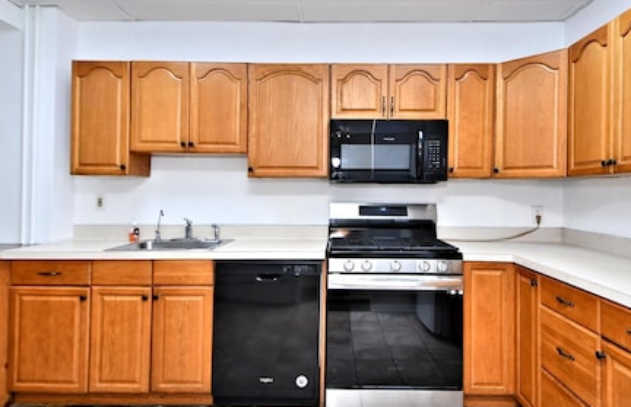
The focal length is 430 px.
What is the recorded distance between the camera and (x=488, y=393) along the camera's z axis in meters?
2.41

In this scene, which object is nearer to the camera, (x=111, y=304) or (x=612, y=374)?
(x=612, y=374)

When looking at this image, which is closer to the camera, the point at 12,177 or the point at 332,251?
the point at 332,251

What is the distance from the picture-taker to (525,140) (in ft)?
8.44

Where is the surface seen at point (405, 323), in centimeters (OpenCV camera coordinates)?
(52, 68, 242)

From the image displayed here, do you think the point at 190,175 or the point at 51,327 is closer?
the point at 51,327

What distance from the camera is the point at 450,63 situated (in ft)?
9.24

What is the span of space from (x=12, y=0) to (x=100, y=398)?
8.43ft

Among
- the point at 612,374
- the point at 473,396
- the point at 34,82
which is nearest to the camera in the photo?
the point at 612,374

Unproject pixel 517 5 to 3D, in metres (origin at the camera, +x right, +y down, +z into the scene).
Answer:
(1.34, -1.32, 2.72)

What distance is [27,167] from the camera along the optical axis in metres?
3.04

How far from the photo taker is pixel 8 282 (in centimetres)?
268

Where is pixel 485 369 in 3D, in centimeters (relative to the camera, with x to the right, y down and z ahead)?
(99, 97, 242)

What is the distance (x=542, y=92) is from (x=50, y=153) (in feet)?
10.4

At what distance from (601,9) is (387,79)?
1.40 meters

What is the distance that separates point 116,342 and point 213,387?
0.61 meters

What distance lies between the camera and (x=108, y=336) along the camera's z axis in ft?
8.61

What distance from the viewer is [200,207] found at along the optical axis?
3.23 m

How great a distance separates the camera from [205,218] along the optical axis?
3227 millimetres

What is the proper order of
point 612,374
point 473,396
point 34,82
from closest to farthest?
point 612,374 → point 473,396 → point 34,82

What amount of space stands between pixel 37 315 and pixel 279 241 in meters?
1.44

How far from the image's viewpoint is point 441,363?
240 centimetres

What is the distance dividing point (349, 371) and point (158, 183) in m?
1.90
